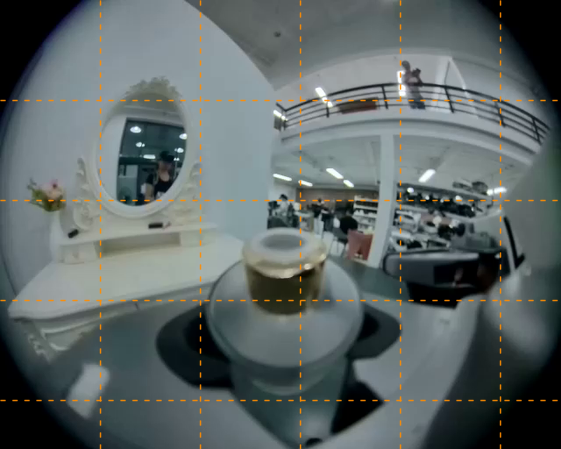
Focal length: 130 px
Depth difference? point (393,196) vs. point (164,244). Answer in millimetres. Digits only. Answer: 1237
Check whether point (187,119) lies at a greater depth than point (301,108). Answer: no
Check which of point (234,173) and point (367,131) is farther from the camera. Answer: point (367,131)
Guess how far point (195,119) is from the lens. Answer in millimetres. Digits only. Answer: 556
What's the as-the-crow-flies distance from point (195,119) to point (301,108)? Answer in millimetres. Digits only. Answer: 3544
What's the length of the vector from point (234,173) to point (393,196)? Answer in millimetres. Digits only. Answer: 2288
